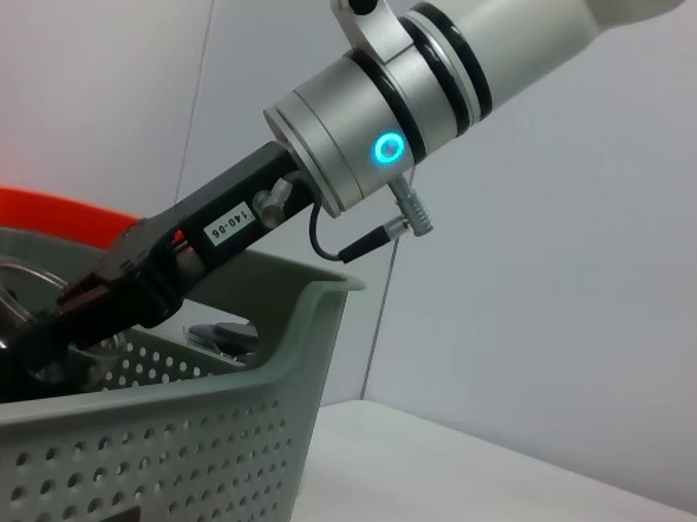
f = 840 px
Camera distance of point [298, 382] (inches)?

14.5

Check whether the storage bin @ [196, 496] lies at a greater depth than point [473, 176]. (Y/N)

N.

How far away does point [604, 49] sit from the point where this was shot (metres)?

0.900

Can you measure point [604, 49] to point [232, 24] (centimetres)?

43.3

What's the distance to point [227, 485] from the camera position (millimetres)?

333

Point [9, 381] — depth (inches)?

14.6

